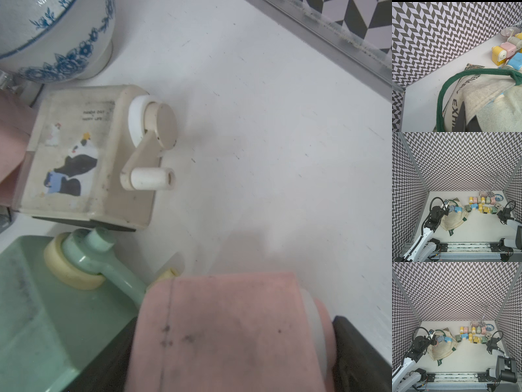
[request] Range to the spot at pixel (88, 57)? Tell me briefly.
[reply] I'd estimate 179 mm.
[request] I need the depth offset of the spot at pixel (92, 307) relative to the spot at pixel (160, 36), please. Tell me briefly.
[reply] Depth difference is -89 mm.
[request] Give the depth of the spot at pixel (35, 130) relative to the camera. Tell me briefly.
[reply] Close to 146 mm.
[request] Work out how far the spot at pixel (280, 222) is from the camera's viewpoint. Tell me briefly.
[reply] 137 mm from the camera.
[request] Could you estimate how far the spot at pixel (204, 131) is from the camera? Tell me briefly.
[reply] That's 169 mm.
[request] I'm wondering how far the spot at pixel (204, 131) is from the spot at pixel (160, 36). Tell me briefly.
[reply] I get 104 mm.
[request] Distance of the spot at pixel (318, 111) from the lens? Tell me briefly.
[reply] Close to 150 mm.
